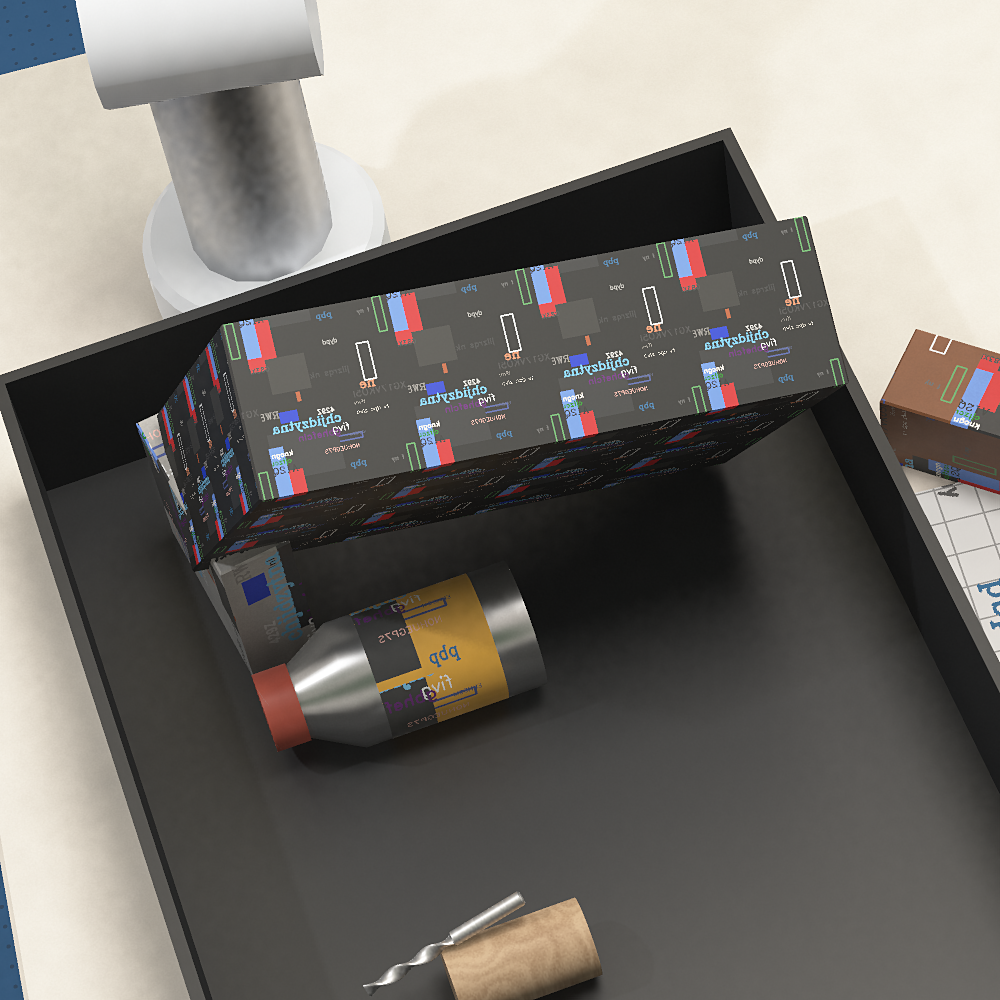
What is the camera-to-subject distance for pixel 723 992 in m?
1.297

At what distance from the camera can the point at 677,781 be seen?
1.348m

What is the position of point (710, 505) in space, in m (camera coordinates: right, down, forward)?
(0.081, 0.002, 1.415)

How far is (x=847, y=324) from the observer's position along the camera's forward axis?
146.2 centimetres

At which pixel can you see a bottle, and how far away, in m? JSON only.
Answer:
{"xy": [406, 663], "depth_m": 1.337}

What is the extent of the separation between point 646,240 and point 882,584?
174 millimetres

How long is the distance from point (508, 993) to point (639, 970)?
51 mm

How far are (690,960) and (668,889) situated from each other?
3.0 centimetres

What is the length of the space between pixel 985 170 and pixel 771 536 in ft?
0.651

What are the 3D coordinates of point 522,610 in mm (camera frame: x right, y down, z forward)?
(8, 40, 1342)

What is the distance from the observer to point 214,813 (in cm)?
136.3

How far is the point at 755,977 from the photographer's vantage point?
129.9cm

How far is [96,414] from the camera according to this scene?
1429 millimetres

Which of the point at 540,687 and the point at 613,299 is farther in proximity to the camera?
the point at 540,687

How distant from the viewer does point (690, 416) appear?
1.268 m

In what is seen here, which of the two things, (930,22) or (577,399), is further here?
(930,22)

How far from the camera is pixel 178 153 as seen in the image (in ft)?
4.625

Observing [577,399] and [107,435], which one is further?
[107,435]
